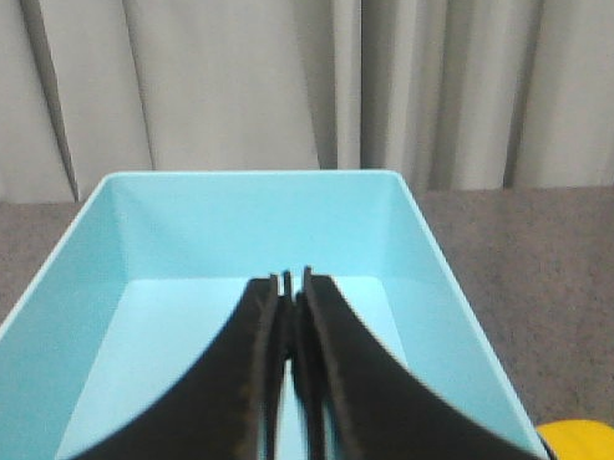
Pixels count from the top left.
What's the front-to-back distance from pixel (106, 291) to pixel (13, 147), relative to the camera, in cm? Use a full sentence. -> The depth of pixel (13, 147) exceeds that of pixel (106, 291) by 17.1 centimetres.
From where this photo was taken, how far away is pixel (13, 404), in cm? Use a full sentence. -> The camera is separated from pixel (13, 404) by 31.1 centimetres.
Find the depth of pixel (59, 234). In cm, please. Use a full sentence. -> From where the picture was taken, pixel (59, 234) is about 61.5 centimetres away.
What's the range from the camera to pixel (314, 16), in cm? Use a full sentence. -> The camera is separated from pixel (314, 16) by 62.3 centimetres.
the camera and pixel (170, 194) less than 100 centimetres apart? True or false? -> True
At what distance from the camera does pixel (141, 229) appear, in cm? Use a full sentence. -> In this image, the depth of pixel (141, 229) is roughly 50.9 centimetres.
